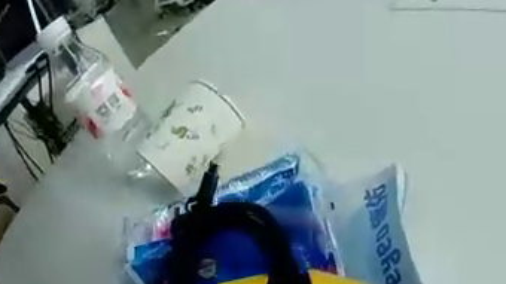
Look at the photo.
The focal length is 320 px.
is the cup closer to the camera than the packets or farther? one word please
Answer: farther
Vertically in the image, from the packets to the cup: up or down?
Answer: up
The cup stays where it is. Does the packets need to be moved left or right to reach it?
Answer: left
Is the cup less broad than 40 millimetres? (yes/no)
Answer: no
